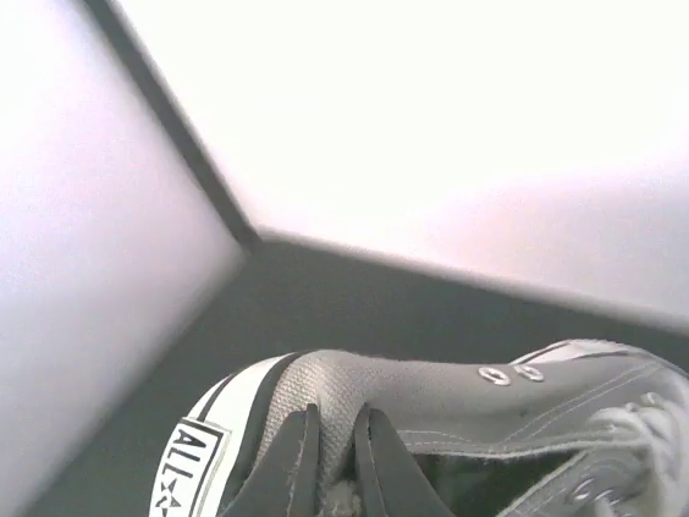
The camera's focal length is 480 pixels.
### Estimate how far from the lens the shoe seen at (x=450, y=394) is. No need to be exact.
12 cm

### Please report the distance between the lens and the point at (x=51, y=436). No need to be exact.
66 cm

### From the camera, how far is the point at (x=186, y=358)? No need to be exact.
65 cm

### Let me check the distance from the shoe seen at (x=450, y=394) to the point at (x=51, y=436). No need to be exact.
74 cm

### Could you estimate how far the point at (x=193, y=454) is from the camera? No need to be exact.
10 cm

### how far is it the point at (x=193, y=454) to the point at (x=506, y=249)
No need to be exact.
49 cm

